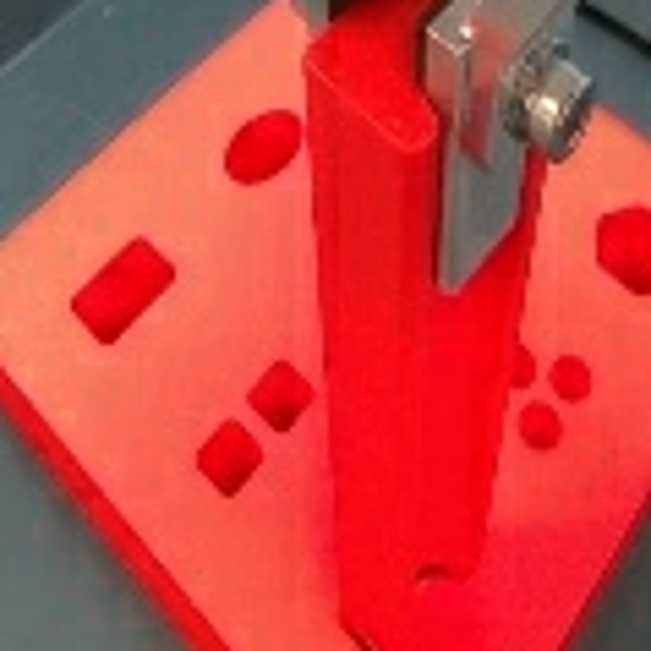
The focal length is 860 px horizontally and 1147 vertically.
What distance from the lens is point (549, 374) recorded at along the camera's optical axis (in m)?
0.298

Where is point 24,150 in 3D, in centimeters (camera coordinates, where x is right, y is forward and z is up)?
(-14.7, 42.6, 6.4)

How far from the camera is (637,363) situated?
0.299m

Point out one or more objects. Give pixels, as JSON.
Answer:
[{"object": "flat red board", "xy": [123, 330]}]

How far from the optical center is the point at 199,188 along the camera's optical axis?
34.2cm

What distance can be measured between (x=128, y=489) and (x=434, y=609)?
10.3 cm

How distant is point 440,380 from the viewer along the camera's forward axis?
16.6 centimetres

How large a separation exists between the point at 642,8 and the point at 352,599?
32.1 centimetres

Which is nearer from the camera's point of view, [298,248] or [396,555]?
[396,555]

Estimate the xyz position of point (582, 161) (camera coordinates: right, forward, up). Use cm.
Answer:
(10.5, 34.6, 5.0)

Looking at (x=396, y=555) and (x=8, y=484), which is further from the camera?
(x=8, y=484)

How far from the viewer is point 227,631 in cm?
25.7

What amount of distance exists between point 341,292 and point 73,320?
0.188m

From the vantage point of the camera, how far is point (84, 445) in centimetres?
28.9

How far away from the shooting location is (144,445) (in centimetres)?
28.8

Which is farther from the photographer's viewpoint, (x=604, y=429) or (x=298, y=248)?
(x=298, y=248)

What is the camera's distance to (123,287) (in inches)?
13.24

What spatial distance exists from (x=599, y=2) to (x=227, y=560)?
1.046 feet
